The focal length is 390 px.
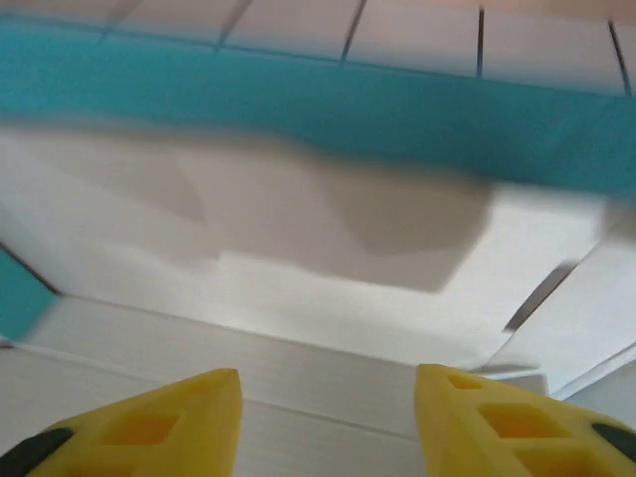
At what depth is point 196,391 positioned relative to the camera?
0.08 m

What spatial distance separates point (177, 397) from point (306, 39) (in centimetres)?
30.1

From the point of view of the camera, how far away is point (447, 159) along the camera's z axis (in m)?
0.23

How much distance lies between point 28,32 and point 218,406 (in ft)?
1.27

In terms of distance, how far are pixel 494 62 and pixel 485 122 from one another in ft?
0.23

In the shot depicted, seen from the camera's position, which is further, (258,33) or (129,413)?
(258,33)

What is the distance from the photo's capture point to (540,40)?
302 mm

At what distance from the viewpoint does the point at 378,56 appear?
294mm

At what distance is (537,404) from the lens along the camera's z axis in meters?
0.07

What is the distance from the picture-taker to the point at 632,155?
23.3 centimetres

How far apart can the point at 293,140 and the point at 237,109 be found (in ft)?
0.17

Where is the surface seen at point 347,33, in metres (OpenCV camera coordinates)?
(0.024, -0.167, 0.311)

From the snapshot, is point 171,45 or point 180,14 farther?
point 180,14

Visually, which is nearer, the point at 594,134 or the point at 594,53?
the point at 594,134

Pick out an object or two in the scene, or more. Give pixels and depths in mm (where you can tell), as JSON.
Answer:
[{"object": "turquoise wall", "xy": [348, 109], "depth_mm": 262}, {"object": "white panel", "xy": [328, 298]}]

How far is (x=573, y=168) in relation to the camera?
229mm

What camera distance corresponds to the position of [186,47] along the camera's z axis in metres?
0.30

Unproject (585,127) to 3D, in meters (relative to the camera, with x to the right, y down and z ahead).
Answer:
(0.171, -0.073, 0.248)
